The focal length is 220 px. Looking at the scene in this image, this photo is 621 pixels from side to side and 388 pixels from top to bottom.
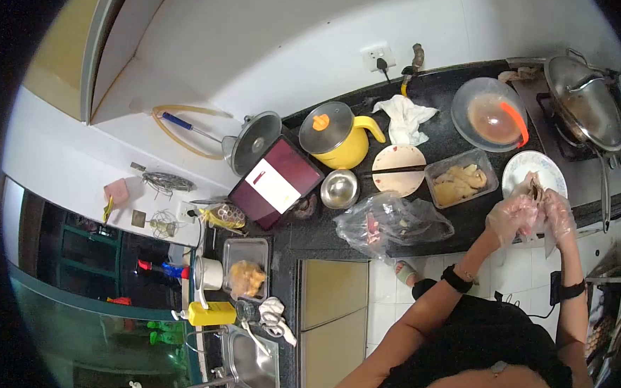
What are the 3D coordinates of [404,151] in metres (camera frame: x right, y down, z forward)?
(0.266, -0.124, 0.566)

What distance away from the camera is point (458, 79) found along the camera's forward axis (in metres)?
0.484

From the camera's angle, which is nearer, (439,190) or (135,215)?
(439,190)

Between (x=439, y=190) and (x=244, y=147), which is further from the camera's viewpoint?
(x=244, y=147)

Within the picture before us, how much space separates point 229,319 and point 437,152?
0.932 meters

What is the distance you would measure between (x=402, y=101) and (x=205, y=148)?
0.673 meters

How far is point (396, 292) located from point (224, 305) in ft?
3.198

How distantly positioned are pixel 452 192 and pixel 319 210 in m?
0.387

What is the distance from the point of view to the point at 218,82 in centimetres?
77.5

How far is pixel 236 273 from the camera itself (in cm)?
67.3

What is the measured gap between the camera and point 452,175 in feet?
1.444

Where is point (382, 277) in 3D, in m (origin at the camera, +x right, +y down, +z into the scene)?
(0.434, 0.511, 1.201)

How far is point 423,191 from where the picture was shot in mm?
508

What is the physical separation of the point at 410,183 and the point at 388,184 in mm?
63

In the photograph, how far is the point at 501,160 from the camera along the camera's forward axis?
0.402 meters

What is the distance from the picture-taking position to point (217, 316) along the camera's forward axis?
0.658 m

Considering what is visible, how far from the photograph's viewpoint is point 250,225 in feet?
2.669

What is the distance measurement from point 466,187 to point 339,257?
404 mm

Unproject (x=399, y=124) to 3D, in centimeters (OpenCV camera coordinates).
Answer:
(26.3, -21.2, 58.7)

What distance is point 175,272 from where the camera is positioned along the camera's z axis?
831mm
